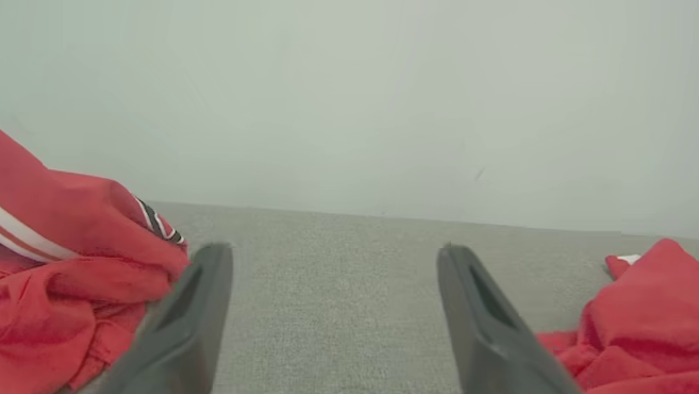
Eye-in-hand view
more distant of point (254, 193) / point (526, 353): Point (254, 193).
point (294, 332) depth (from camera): 12.3 inches.
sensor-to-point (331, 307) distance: 13.3 inches.
